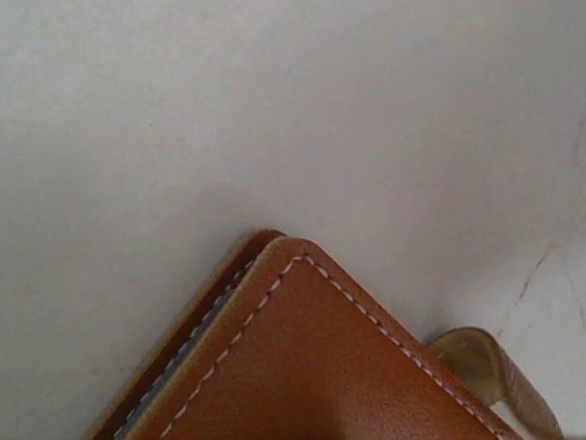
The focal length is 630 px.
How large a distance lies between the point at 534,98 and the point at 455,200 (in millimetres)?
30

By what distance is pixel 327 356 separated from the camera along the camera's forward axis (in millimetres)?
90

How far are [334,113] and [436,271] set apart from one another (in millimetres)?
36

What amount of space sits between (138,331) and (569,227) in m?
0.094

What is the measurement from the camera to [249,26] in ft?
0.332

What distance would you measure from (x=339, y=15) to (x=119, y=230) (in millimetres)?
52

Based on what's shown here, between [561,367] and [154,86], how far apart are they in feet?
0.341

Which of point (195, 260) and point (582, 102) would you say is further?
point (582, 102)

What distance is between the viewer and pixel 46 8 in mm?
88

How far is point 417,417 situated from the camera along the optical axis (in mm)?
96

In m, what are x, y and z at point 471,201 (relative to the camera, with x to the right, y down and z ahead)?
(0.035, -0.004, 0.122)

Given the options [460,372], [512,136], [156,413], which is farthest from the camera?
[512,136]

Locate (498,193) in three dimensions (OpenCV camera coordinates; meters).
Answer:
(0.042, -0.005, 0.125)

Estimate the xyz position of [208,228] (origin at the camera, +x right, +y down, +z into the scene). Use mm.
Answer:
(-13, 1, 99)

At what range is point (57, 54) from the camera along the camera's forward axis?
0.293ft

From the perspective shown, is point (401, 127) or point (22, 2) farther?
point (401, 127)

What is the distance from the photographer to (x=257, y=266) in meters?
0.089

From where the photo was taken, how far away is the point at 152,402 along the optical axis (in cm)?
8.2

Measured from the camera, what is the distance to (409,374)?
0.095m

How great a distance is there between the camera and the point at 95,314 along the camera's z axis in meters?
0.092

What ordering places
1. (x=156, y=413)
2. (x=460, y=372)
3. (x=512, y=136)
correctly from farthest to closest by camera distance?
(x=512, y=136) > (x=460, y=372) > (x=156, y=413)

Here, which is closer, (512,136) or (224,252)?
(224,252)
